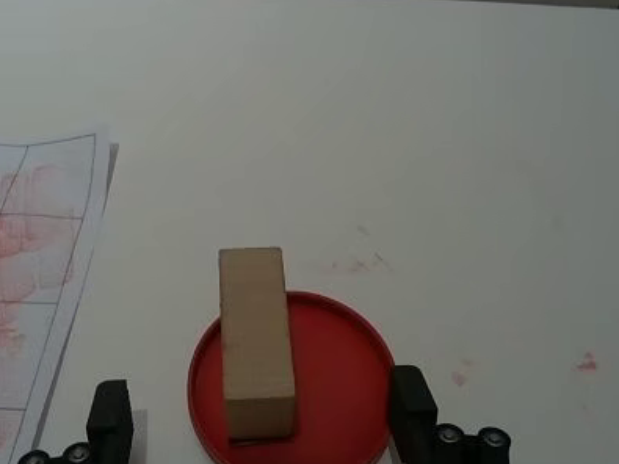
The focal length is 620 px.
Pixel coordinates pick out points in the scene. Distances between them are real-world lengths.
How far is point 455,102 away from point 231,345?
16.3 cm

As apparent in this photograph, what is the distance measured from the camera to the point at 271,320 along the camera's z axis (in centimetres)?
17.7

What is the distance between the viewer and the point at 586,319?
223 mm

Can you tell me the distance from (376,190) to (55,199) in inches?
5.06

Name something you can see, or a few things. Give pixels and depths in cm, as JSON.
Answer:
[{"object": "wooden stamp", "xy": [257, 345], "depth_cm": 17.2}]

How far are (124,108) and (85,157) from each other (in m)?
0.031

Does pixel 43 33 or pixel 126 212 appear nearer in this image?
pixel 126 212

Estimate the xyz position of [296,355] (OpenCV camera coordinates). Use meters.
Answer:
(-0.005, 0.041, 0.205)

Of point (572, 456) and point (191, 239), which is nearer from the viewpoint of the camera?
point (572, 456)

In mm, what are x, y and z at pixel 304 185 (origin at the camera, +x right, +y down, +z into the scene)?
(-2, -19, 250)

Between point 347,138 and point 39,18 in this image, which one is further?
point 39,18

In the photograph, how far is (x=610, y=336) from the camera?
0.723 ft

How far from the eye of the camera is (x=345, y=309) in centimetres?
20.9

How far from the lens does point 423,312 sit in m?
0.221

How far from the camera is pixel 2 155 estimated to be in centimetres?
24.7

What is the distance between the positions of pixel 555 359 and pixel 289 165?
0.121 m

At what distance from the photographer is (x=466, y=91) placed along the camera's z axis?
282 millimetres

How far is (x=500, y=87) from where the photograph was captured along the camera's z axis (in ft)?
0.934
